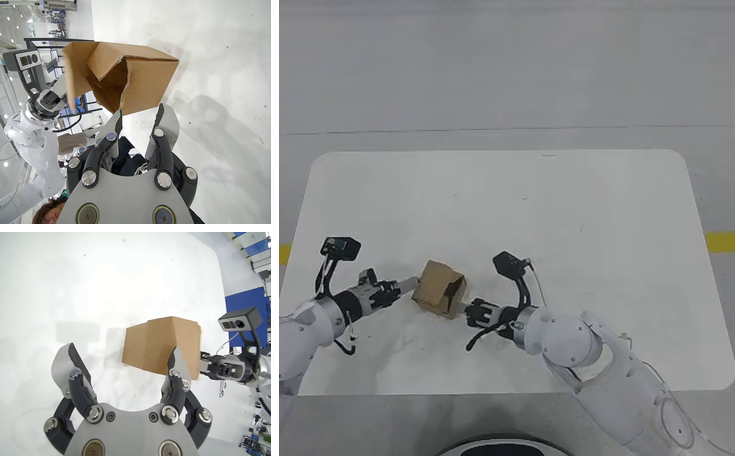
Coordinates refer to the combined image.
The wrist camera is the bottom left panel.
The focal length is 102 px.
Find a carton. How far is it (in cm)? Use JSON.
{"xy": [161, 346], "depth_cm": 13.2}
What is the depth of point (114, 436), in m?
0.049
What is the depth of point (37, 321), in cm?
14.9
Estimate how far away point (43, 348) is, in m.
0.152
